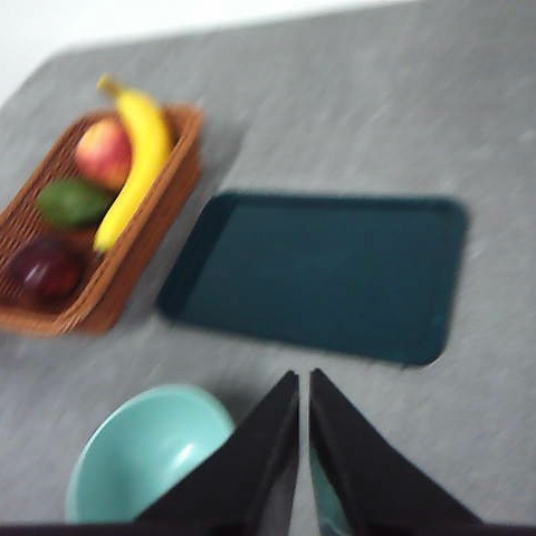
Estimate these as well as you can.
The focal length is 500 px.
Input: If the brown wicker basket at 93,303 were nudged toward the picture's centre line, which way would it travel, right or left?
Output: right
Input: Swinging the camera right or left would put the teal bowl at 149,452 closer to the centre of view. Which is it?
Output: left
Input: If grasping right here misses the dark purple plum at 45,269, was the gripper too far to the left or right in the camera view?
Output: right
